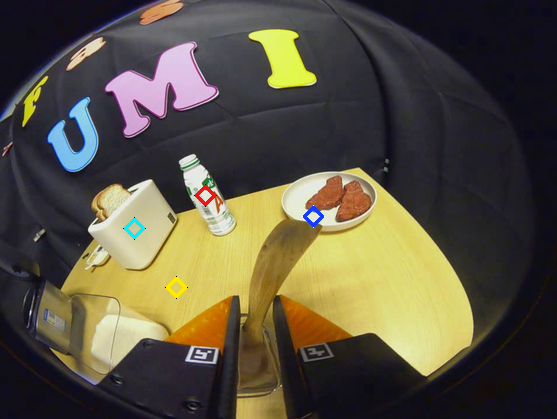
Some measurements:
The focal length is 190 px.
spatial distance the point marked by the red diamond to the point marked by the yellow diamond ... 21 centimetres.
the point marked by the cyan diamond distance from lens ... 33 centimetres.
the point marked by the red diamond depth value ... 34 centimetres.
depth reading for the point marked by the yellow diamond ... 29 centimetres.
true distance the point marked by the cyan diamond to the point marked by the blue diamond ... 39 centimetres.
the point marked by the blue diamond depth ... 36 centimetres.
